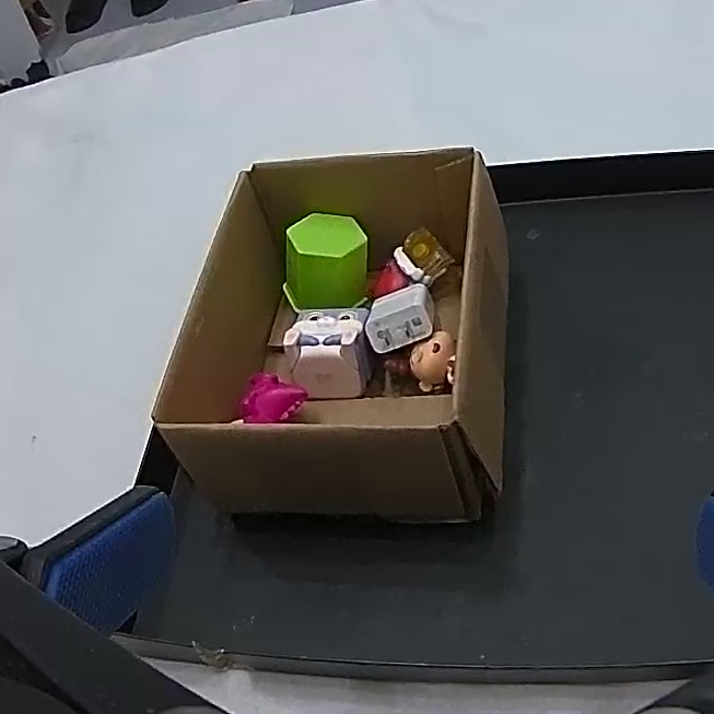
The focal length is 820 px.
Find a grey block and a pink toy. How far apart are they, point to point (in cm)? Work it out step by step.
Grey block: at (401, 328), depth ≈ 48.3 cm
Pink toy: at (273, 399), depth ≈ 46.9 cm
Gap in the image plane ≈ 8.5 cm
Depth gap = 48.3 − 46.9 = 1.4 cm
Total distance = √(gap in the image plane² + depth gap²) = √(8.5² + 1.4²) = 8.6 cm
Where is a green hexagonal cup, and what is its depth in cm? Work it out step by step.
Position in the image: (325, 260)
Edges: (283, 261), (369, 261)
Apparent size = 369 − 283 = 86 px
True size ≈ 5.5 cm
Distance from the camera = focal length × true size ÷ apparent size = 820 × 5.5 ÷ 86 = 52.4 cm
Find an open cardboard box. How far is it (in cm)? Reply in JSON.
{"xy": [334, 463], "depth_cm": 39.5}
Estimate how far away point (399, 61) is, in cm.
80.4
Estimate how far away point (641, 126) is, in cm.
66.6
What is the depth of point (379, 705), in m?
0.379
